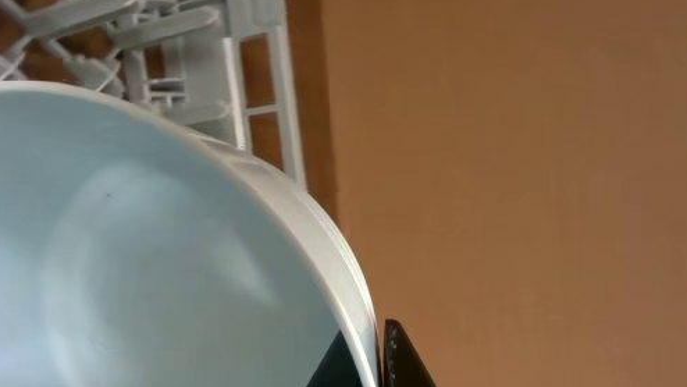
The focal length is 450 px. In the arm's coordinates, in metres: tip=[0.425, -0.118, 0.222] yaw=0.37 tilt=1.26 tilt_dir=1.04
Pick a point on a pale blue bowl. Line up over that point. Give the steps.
Pale blue bowl: pixel (110, 272)
Spot straight below the gripper: (141, 322)
Gap right in the picture ≈ -0.005 m
Gap up in the picture ≈ 0.014 m
Picture right, in the arm's axes = (cos(yaw), sin(yaw)) = (cos(0.37), sin(0.37)) = (0.932, 0.362)
Picture up, in the arm's axes = (-sin(yaw), cos(yaw)) = (-0.362, 0.932)
Move = gap right * picture right + gap up * picture up = -0.005 * (0.932, 0.362) + 0.014 * (-0.362, 0.932) = (-0.010, 0.011) m
Target = tip + move = (0.425, -0.118) + (-0.010, 0.011) = (0.415, -0.107) m
Distance to move = sqrt((-0.010)^2 + 0.011^2) = 0.015 m
Lined up to begin with (within 0.02 m)? 0.015 < 0.02, so yes
